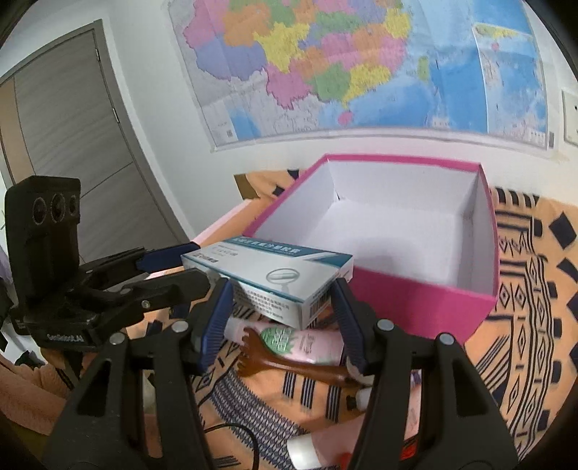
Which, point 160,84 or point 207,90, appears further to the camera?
point 160,84

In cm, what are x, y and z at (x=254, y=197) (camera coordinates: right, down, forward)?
(-7.7, -8.8, 66.1)

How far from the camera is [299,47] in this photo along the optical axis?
0.333m

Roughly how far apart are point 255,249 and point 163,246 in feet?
4.735

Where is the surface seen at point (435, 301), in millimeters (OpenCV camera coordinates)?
(128, 61, 142)

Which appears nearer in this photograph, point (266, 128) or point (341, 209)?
point (341, 209)

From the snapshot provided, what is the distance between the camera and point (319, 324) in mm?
258

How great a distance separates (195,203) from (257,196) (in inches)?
24.97

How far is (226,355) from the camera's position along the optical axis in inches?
9.94

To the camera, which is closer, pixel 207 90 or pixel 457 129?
pixel 457 129

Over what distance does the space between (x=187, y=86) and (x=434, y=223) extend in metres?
0.808

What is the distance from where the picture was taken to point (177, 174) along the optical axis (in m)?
1.095

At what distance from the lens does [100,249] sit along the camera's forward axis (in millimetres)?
1030

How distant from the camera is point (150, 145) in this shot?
3.792 ft

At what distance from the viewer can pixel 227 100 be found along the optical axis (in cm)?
54.6

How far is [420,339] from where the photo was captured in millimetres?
63

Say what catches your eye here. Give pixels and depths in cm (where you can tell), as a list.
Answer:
- wooden scratcher [289, 365]: 20.6 cm
- pink tube [310, 343]: 22.4 cm
- orange patterned blanket [534, 289]
- pink box [415, 293]: 15.3 cm

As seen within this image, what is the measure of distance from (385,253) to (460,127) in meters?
0.249
